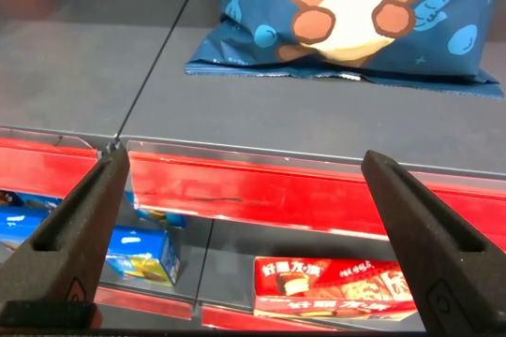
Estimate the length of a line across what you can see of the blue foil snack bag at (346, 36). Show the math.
Physical size ≈ 17.1 cm
Opposite edges: (218, 27), (483, 47)
Size in the image = sqrt((483 - 218)^2 + (47 - 27)^2) = 266 px
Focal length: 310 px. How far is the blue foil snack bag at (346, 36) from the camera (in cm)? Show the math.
Depth = focal length * physical size / size in the image = 310 * 17.1 / 266 = 19.9 cm
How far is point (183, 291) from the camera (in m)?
0.536
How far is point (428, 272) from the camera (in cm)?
8.3
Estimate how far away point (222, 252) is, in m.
0.570
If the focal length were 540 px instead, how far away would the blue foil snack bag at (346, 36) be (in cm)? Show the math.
Depth = focal length * physical size / size in the image = 540 * 17.1 / 266 = 34.7 cm
